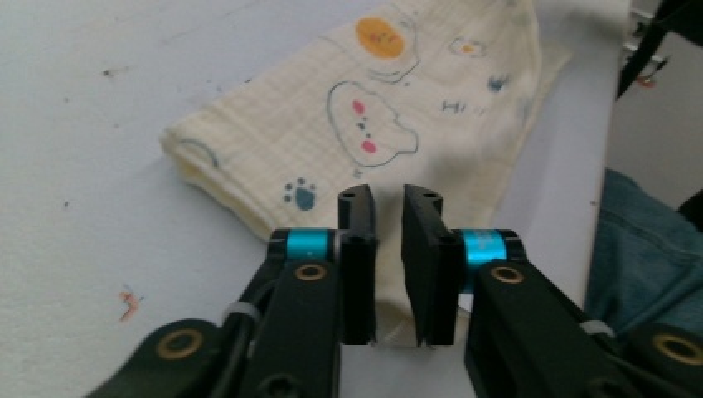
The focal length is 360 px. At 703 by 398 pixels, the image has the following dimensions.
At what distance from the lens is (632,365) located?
0.169 feet

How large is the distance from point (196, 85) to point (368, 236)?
0.548ft

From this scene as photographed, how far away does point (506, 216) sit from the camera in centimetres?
18.1

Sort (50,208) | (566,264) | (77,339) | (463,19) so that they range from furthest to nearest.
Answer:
(463,19) → (566,264) → (50,208) → (77,339)

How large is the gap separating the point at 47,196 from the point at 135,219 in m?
0.037

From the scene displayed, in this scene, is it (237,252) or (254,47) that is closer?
(237,252)

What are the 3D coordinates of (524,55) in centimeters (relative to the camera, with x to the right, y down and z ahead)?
(12.7, -10.6, 26.4)

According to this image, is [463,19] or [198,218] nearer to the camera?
[198,218]

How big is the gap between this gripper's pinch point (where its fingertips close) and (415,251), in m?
0.025

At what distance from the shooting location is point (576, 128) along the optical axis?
0.787 ft

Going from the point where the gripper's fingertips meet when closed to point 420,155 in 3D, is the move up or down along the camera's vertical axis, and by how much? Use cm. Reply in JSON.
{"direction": "up", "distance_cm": 3.0}

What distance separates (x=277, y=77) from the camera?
179mm

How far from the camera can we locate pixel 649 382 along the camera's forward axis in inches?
1.89

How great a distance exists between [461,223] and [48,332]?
164 millimetres

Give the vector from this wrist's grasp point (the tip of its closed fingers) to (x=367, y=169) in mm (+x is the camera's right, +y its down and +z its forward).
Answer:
(-2, -21, 58)

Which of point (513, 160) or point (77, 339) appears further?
point (513, 160)

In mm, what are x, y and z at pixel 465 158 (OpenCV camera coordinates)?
(60, -22, 189)

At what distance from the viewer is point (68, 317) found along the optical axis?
120 millimetres

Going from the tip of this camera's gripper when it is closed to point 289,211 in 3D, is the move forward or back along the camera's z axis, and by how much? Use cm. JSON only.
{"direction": "forward", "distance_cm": 2.8}

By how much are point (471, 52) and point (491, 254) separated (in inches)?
8.76

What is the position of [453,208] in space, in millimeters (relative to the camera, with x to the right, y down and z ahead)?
(49, 4, 175)

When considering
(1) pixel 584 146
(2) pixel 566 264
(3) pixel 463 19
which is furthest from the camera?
(3) pixel 463 19

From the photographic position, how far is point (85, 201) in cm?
14.6

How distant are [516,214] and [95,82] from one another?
23.1 cm

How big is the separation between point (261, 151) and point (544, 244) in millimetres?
141

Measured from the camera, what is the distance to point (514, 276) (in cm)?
6.9

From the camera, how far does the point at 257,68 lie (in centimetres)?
21.9
